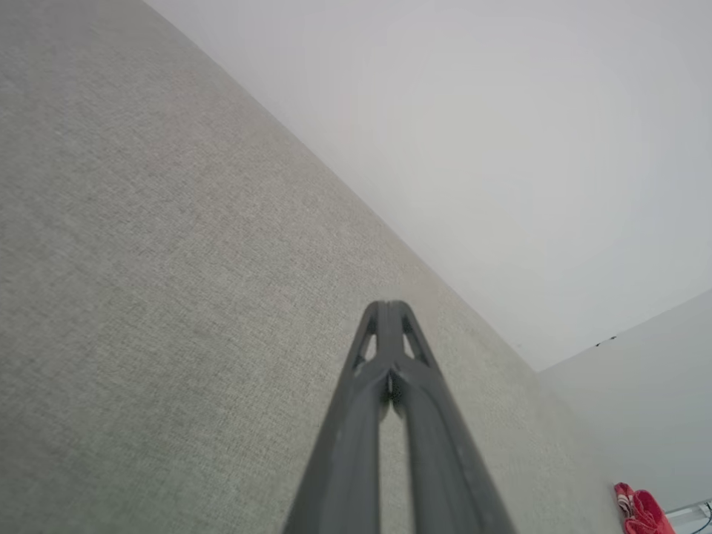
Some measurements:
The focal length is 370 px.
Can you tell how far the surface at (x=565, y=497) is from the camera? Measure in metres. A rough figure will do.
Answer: 0.37 metres
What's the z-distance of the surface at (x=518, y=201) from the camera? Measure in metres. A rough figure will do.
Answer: 0.62 metres
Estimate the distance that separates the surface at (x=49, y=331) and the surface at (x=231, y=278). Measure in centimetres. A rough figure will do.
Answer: 9 centimetres
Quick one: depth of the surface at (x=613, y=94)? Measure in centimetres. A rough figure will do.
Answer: 50 centimetres
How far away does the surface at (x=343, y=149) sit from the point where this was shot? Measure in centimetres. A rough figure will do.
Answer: 61 centimetres
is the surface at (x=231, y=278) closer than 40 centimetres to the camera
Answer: yes
